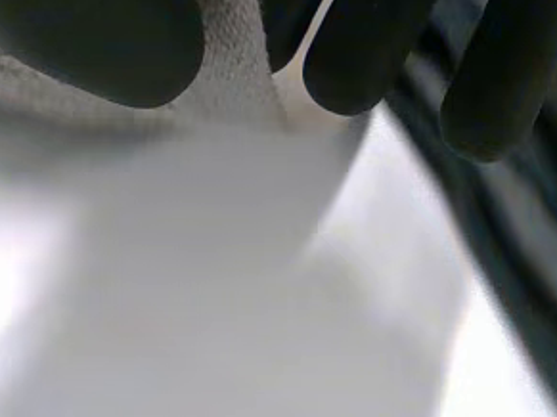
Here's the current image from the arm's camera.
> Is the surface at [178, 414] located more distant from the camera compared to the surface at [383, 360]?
No.
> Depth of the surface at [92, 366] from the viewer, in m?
0.149
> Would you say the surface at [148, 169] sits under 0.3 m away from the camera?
Yes.
